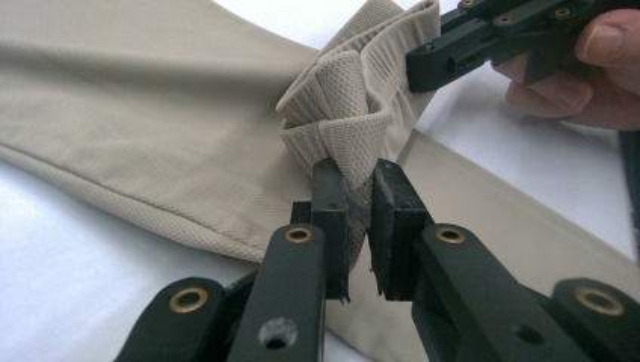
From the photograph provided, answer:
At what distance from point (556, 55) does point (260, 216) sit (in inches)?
6.96

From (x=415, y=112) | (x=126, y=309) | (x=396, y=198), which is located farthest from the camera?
(x=415, y=112)

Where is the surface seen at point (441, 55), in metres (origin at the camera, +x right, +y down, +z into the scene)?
(0.057, -0.060, 0.154)

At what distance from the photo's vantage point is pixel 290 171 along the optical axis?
0.174 m

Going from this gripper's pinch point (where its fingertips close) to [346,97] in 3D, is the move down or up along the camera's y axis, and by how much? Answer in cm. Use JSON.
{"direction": "up", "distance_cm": 2.8}

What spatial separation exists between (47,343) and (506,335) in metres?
0.146

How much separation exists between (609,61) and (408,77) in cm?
9.6

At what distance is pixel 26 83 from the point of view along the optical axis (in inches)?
6.90

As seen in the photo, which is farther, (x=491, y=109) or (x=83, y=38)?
(x=491, y=109)

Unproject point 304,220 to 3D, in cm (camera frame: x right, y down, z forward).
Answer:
(-0.4, 1.1, 9.1)

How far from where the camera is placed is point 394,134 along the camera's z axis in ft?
0.482

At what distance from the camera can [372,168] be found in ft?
0.334

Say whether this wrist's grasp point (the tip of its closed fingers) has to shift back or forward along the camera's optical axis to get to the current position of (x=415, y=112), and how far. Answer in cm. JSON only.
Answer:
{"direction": "forward", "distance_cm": 5.8}

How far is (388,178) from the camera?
0.093 metres

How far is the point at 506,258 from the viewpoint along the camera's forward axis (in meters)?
0.165

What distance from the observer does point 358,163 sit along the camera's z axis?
0.329ft

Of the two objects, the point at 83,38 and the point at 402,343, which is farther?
the point at 83,38

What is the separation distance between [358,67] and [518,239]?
0.442 feet

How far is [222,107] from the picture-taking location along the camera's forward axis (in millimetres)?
195

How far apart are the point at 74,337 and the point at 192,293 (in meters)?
0.096

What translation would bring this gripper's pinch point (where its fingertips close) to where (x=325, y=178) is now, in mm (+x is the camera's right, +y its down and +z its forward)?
(-8, -3, -15)

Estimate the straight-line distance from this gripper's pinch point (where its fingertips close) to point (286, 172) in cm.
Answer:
6.8

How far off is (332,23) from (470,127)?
14.8cm

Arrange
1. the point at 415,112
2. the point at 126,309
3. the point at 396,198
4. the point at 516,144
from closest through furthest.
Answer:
the point at 396,198, the point at 126,309, the point at 415,112, the point at 516,144

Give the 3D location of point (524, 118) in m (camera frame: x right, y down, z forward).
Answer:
(0.157, -0.048, 0.250)

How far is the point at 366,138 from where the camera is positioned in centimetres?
10.0
